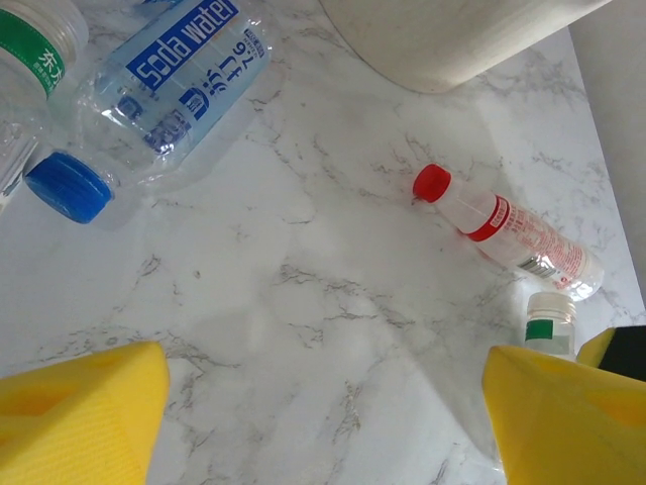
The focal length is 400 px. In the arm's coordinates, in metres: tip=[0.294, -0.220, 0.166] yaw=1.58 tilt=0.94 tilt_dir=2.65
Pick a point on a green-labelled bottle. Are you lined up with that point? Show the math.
Green-labelled bottle: at (36, 46)
Where the gripper would land if it went straight down: (176, 353)
Error right in the picture ≈ -0.086 m
Error up in the picture ≈ 0.133 m
Picture right, in the arm's axes = (cos(yaw), sin(yaw)) = (cos(1.58), sin(1.58)) = (-0.009, 1.000)
Picture up, in the arm's axes = (-sin(yaw), cos(yaw)) = (-1.000, -0.009)
Move = error right · picture right + error up · picture up = -0.086 · (-0.009, 1.000) + 0.133 · (-1.000, -0.009) = (-0.132, -0.087) m
Goal = tip + move = (0.294, -0.220) + (-0.132, -0.087) = (0.162, -0.307) m
Length of the move = √((-0.132)² + (-0.087)²) = 0.158 m
Lined up (within 0.02 m)? 0.158 ≥ 0.02, so no
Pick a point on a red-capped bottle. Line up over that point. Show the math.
Red-capped bottle: at (504, 231)
Where the gripper would land if it went straight down: (176, 353)
Error right in the picture ≈ 0.251 m
Error up in the picture ≈ 0.103 m
Picture right, in the arm's axes = (cos(yaw), sin(yaw)) = (cos(1.58), sin(1.58)) = (-0.009, 1.000)
Picture up, in the arm's axes = (-sin(yaw), cos(yaw)) = (-1.000, -0.009)
Move = error right · picture right + error up · picture up = 0.251 · (-0.009, 1.000) + 0.103 · (-1.000, -0.009) = (-0.105, 0.250) m
Goal = tip + move = (0.294, -0.220) + (-0.105, 0.250) = (0.189, 0.030) m
Length of the move = √((-0.105)² + 0.250²) = 0.271 m
Lined up before the move (within 0.02 m)? 0.271 ≥ 0.02, so no
